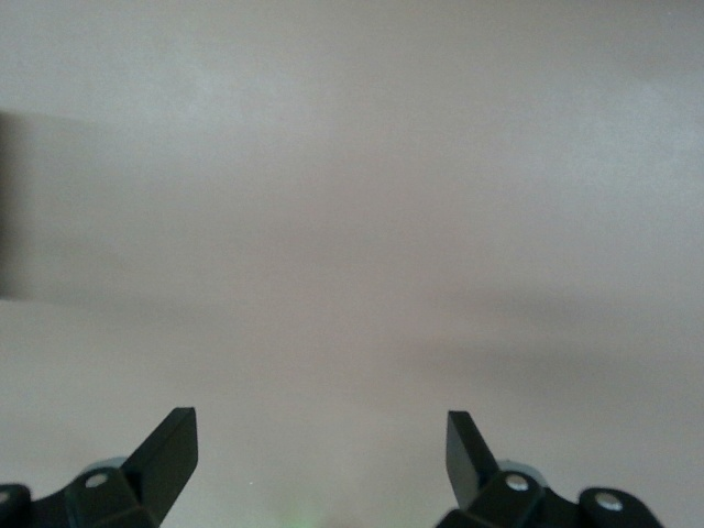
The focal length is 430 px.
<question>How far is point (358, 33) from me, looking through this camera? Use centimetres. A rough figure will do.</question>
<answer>about 50 cm</answer>
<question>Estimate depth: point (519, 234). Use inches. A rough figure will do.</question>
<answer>about 21 in</answer>
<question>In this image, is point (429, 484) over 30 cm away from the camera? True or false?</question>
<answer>true</answer>
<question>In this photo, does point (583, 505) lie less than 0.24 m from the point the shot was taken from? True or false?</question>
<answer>true</answer>
